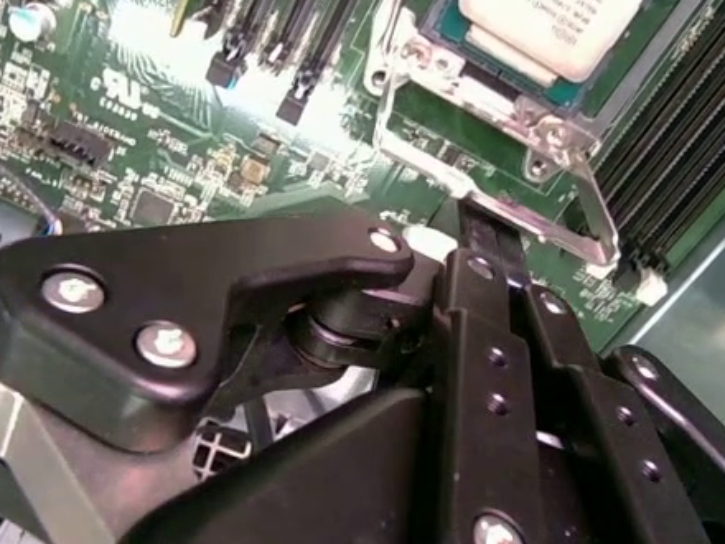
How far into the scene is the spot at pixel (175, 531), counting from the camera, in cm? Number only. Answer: 5.9
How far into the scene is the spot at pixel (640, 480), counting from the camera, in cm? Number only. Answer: 8.0
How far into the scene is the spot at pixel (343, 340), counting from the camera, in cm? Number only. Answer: 11.5
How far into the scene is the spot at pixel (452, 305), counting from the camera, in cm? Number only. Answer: 10.6
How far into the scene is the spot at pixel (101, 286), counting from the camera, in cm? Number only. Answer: 7.8
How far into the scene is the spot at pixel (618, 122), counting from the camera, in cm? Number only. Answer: 18.9
